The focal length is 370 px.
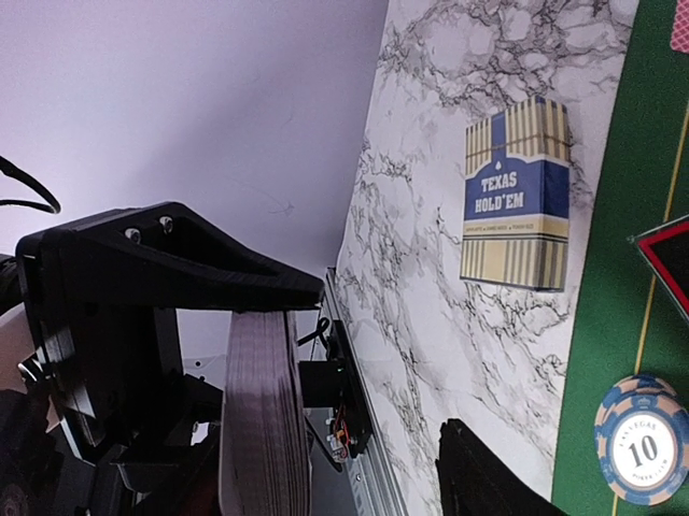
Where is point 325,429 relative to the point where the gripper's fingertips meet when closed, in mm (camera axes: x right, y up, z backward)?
(-17, -222, -445)

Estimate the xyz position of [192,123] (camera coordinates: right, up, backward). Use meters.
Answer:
(-0.203, 0.187, -0.476)

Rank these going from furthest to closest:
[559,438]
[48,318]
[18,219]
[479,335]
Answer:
[18,219]
[479,335]
[559,438]
[48,318]

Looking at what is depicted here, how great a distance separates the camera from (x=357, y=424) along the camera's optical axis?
0.389 metres

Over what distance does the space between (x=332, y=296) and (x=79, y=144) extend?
18.49 inches

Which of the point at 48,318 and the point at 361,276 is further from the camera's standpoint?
the point at 361,276

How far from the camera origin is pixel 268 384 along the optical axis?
2.87 inches

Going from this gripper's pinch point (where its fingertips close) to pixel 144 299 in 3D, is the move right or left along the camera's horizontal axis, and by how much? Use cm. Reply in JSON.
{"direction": "left", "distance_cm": 5.6}

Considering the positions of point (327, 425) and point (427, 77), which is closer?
point (427, 77)

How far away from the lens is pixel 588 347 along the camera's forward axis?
5.02 inches

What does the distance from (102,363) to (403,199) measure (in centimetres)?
28.9

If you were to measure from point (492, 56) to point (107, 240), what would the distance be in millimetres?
238

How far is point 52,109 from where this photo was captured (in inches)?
16.37

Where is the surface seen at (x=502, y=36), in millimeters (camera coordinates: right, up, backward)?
(106, 140, -192)

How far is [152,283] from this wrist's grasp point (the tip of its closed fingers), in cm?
6.9

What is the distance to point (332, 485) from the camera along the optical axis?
0.490m

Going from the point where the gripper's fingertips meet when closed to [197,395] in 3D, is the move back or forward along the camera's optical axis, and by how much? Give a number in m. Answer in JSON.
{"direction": "forward", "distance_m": 0.067}

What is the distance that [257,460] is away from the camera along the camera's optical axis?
0.231ft

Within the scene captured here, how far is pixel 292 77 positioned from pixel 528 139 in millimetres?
399

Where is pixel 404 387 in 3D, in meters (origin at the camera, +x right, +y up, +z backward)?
(0.059, -0.115, -0.306)

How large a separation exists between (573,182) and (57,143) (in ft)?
2.072

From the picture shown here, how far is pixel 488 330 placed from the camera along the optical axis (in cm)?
20.3

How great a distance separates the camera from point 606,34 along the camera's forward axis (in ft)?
0.376

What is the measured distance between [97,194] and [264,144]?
28.1 cm

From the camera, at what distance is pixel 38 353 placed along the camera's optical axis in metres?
0.102

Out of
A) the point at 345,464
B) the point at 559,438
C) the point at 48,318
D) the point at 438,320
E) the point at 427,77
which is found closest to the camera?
the point at 48,318

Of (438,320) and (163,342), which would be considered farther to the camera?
(438,320)
